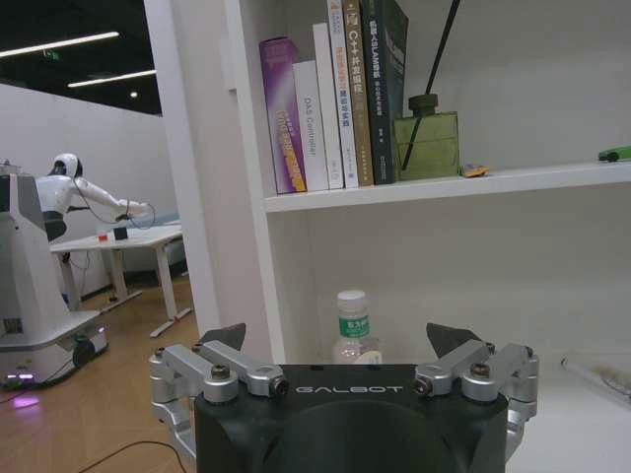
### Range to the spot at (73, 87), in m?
The range from the camera to the spot at (73, 87) is 5.330 m.

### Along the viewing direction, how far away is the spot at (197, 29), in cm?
The distance between the lens and the spot at (197, 29) is 70.3 cm.

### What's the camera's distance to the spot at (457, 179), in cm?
The spot at (457, 179) appears at a camera distance of 46.7 cm.

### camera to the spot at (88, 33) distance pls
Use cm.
Seen from the camera, the spot at (88, 33) lies at a depth of 510.5 cm.

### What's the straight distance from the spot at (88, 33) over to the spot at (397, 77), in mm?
Measured point to point, the spot at (88, 33) and the spot at (397, 77) are 6075 mm apart.

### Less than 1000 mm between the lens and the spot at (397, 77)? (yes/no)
Yes

